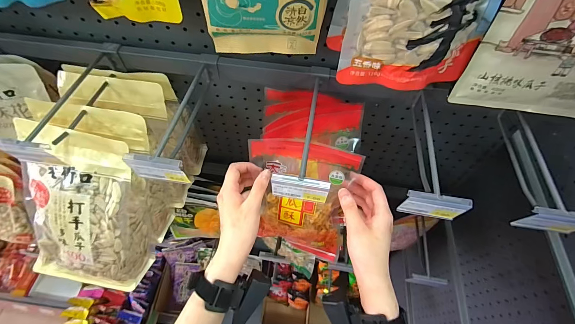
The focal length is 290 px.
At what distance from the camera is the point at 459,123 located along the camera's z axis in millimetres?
496

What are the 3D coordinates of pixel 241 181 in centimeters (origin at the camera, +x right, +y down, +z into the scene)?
(-6.6, 2.8, 42.6)

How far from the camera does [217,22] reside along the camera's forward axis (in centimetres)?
32.2

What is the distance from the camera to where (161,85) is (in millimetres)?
427

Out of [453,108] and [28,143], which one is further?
[453,108]

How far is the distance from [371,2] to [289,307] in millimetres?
1168

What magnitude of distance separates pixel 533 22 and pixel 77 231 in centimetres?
58.9

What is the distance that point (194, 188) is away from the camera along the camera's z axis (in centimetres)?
70.2

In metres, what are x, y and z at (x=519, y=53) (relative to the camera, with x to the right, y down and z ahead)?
(0.235, -0.110, 0.297)

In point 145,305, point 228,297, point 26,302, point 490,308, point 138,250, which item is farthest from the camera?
point 26,302

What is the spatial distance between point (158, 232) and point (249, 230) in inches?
9.52

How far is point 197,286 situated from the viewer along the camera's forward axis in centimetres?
36.1

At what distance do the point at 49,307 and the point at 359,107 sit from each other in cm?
155.3

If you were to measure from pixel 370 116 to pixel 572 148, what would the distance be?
33.4 cm

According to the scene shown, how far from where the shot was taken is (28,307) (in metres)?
1.220

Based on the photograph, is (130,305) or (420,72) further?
(130,305)

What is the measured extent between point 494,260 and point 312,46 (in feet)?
2.021

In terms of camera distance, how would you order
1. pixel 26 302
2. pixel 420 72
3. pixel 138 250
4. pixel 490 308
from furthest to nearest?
1. pixel 26 302
2. pixel 490 308
3. pixel 138 250
4. pixel 420 72

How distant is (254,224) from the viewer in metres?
0.366

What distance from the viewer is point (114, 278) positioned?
1.453 feet

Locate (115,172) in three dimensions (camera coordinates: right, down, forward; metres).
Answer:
(-0.227, 0.013, 0.386)

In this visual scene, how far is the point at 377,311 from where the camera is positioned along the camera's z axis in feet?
1.099
